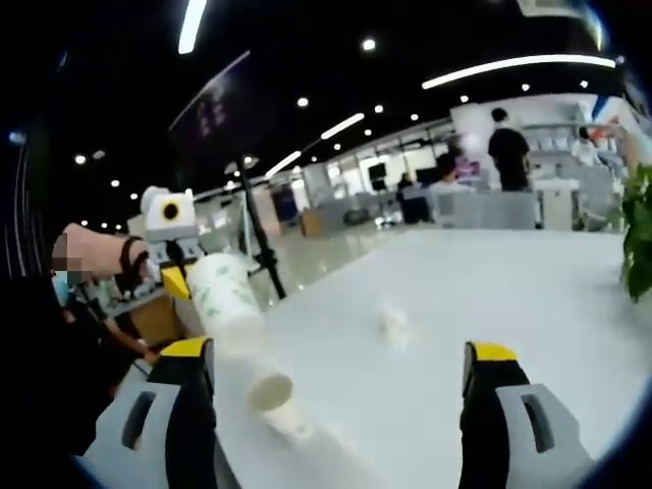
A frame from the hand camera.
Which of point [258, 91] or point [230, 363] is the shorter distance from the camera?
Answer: point [230, 363]
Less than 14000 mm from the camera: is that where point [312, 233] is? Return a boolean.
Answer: True
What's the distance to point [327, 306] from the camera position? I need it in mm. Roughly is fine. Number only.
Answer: 625
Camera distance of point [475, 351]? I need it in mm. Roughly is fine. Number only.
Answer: 80
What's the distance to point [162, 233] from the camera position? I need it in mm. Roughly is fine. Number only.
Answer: 224
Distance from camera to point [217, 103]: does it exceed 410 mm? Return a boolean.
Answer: True
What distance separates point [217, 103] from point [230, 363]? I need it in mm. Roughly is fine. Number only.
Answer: 807
